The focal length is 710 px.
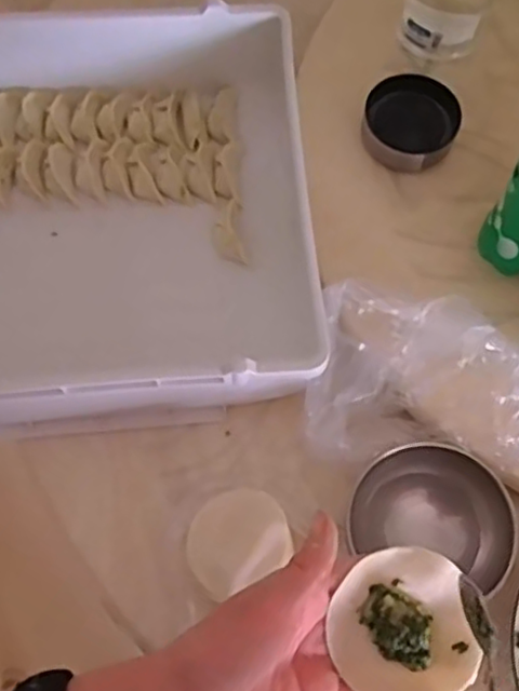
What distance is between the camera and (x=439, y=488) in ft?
1.738

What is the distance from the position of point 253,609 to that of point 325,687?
0.064 meters

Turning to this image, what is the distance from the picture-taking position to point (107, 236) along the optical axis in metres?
0.656

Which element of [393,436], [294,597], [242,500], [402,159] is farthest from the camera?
[402,159]

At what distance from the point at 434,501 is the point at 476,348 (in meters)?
0.120

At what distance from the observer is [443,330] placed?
0.536 meters

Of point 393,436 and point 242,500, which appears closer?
point 242,500

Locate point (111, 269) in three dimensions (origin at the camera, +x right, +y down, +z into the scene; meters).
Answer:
(-0.133, -0.069, 0.647)

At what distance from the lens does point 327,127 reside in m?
0.655

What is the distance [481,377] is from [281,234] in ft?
0.763

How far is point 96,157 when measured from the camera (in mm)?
673

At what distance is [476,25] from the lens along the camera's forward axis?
0.698 metres

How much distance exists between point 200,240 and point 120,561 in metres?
0.288

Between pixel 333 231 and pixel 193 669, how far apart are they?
1.336 ft

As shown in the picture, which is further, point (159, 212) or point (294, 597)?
point (159, 212)

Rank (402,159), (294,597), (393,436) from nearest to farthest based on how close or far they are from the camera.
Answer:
(294,597), (393,436), (402,159)

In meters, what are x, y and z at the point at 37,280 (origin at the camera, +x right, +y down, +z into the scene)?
(-0.201, -0.059, 0.648)

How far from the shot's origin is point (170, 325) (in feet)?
2.120

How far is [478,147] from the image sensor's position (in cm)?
66.4

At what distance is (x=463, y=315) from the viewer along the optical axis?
0.531 meters

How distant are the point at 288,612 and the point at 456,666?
9.3cm

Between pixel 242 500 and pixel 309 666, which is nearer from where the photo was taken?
pixel 309 666

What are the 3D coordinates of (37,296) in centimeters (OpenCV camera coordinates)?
(-20.0, -4.4, 64.3)
